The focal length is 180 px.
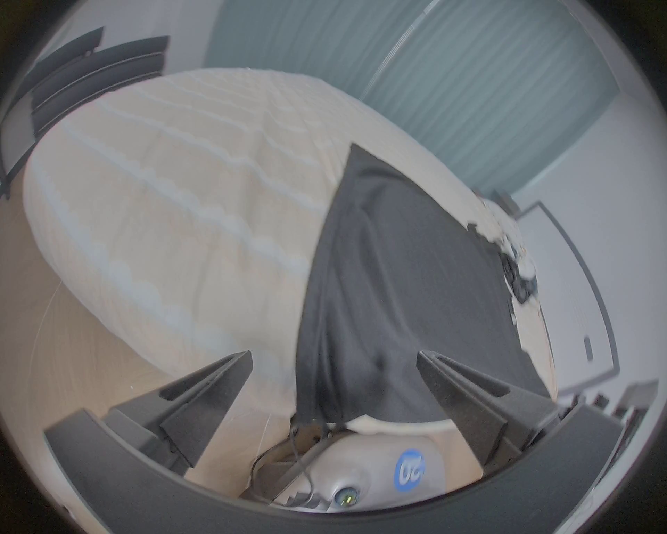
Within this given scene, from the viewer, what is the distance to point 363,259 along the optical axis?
0.175m

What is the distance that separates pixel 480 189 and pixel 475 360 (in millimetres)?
1989

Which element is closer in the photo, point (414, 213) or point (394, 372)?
point (394, 372)

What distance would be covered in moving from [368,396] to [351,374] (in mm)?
27

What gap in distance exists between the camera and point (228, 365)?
0.231 ft

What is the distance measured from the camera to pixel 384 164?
1.145 ft

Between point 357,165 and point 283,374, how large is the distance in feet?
0.999

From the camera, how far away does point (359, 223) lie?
19.9 cm

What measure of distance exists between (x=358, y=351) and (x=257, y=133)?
0.287m

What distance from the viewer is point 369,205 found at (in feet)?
0.747

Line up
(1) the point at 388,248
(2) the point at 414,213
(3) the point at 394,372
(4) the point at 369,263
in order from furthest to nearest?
(2) the point at 414,213
(1) the point at 388,248
(4) the point at 369,263
(3) the point at 394,372

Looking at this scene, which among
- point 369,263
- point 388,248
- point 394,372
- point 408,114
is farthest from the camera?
point 408,114

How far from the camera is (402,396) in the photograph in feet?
0.436

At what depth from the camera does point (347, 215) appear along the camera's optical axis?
19.7 centimetres

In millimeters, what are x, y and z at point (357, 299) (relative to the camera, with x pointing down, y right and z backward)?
(27, 21, -150)

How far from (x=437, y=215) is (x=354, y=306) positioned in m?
0.336

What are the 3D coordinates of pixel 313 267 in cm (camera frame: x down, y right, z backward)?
(0.0, -1.6, -14.9)

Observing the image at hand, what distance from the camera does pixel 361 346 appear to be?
5.25 inches

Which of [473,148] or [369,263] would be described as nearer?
[369,263]

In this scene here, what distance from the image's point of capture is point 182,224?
109 mm

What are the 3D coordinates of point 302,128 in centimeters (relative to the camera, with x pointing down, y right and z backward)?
(-24.6, -5.4, -27.0)

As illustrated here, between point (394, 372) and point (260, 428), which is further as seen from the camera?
point (394, 372)

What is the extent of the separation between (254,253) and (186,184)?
0.095 m
